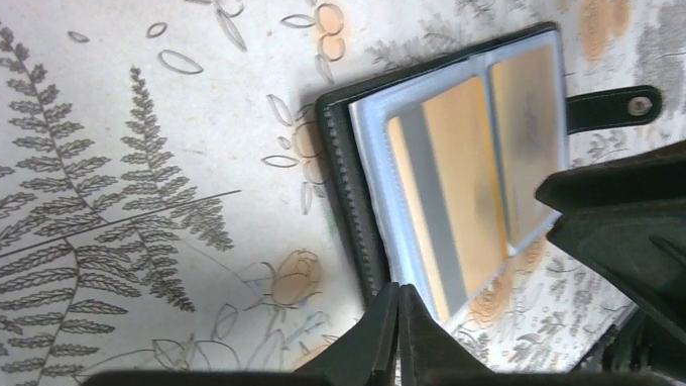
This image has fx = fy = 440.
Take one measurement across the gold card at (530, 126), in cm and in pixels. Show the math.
True span ~ 8.5 cm
Edges: (522, 54), (541, 223)
Apparent span = sqrt((541 - 522)**2 + (223 - 54)**2) = 170 px
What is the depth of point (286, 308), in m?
0.137
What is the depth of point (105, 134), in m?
0.096
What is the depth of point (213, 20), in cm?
10.8
